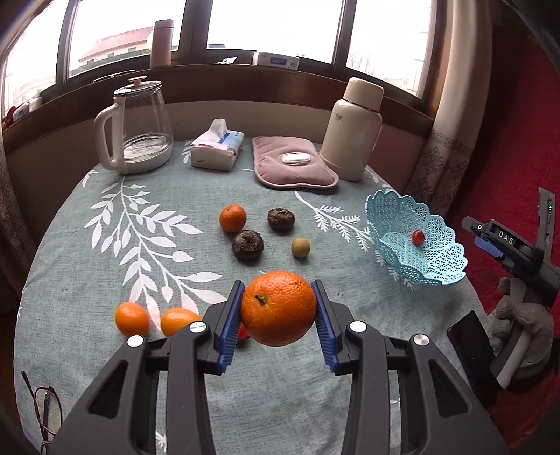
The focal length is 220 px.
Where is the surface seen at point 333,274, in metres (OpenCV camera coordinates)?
(0.074, 0.058, 0.279)

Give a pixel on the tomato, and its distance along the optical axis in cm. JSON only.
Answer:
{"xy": [417, 237], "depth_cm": 34.1}

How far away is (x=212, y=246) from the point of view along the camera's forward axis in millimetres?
282

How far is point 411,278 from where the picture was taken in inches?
9.91

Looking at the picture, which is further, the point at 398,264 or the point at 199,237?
the point at 199,237

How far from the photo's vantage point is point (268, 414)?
5.56 inches

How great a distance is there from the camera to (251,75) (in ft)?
1.64

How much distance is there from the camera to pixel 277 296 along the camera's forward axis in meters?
0.09

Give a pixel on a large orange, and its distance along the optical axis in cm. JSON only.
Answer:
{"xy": [279, 308], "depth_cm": 9.1}

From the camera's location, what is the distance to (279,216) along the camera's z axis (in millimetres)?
317

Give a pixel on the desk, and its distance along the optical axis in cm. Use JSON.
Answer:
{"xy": [105, 266], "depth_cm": 21.7}

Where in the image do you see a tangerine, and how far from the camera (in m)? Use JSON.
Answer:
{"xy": [233, 218], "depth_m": 0.290}

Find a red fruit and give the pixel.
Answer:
(242,333)

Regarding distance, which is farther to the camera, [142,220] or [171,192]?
[171,192]

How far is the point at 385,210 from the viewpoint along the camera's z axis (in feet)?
1.23

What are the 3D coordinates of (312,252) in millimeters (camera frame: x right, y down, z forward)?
(48, 31, 303)

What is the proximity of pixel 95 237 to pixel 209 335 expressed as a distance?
0.987ft

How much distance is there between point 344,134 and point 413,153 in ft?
2.25

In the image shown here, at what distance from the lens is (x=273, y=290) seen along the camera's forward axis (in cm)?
9.6

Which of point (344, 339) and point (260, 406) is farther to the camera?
point (260, 406)

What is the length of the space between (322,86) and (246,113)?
26.2cm

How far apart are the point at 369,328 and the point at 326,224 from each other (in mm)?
286

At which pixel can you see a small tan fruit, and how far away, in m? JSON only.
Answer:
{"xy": [300, 247], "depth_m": 0.284}
